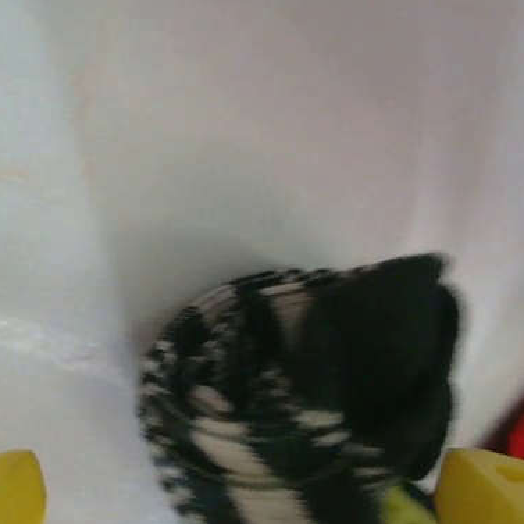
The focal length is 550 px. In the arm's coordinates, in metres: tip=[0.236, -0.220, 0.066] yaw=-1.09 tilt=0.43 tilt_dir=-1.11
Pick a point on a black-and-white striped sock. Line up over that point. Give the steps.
Black-and-white striped sock: at (285, 428)
Spot straight below the gripper: (222, 449)
Offset right in the picture: about 0.010 m
Offset up in the picture: about 0.007 m
Picture right, in the arm's axes = (cos(yaw), sin(yaw)) = (cos(-1.09), sin(-1.09)) = (0.462, -0.887)
Picture up, in the arm's axes = (-sin(yaw), cos(yaw)) = (0.887, 0.462)
Move = offset right * picture right + offset up * picture up = 0.010 * (0.462, -0.887) + 0.007 * (0.887, 0.462) = (0.011, -0.006) m
Goal = tip + move = (0.236, -0.220) + (0.011, -0.006) = (0.247, -0.226) m
Distance to move = sqrt(0.011^2 + (-0.006)^2) = 0.013 m
Lined up before moving (within 0.02 m)? 0.013 < 0.02, so yes
